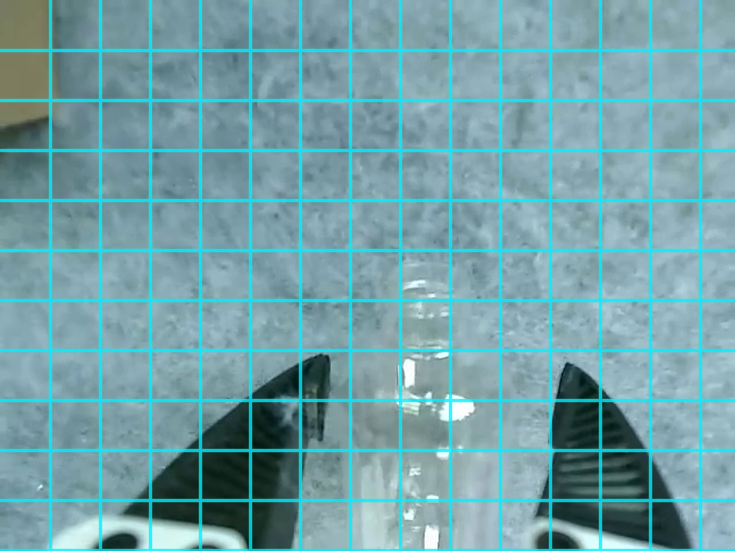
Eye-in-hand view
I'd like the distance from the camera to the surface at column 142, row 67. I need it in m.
about 0.114 m
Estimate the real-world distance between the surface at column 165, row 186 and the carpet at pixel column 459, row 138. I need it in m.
about 0.070 m
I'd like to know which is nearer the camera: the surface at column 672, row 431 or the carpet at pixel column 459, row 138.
the carpet at pixel column 459, row 138
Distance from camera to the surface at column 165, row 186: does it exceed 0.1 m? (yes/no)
yes
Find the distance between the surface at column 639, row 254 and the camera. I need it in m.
about 0.127 m
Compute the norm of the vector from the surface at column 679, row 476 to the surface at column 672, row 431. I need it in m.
about 0.019 m
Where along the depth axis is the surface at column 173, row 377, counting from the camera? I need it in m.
about 0.149 m
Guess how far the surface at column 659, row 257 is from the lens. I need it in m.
about 0.127 m
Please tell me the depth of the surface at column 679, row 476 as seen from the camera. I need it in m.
about 0.156 m
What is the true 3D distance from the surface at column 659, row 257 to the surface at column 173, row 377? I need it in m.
about 0.134 m
